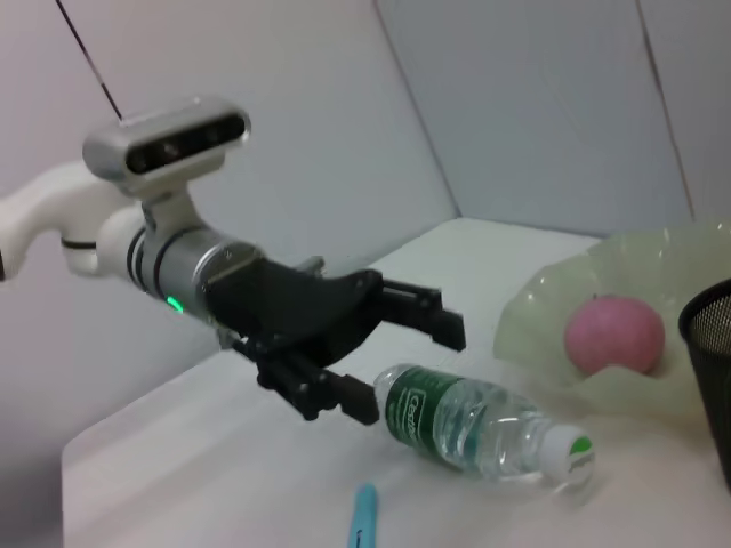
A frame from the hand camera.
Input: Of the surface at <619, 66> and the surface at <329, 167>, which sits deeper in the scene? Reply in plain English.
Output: Measured from the camera, the farther of the surface at <619, 66> and the surface at <329, 167> is the surface at <329, 167>.
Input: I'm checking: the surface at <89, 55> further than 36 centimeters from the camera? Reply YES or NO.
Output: YES
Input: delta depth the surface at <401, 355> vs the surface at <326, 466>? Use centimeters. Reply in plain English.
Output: Seen from the camera, the surface at <401, 355> lies further off than the surface at <326, 466> by about 11.9 centimeters.
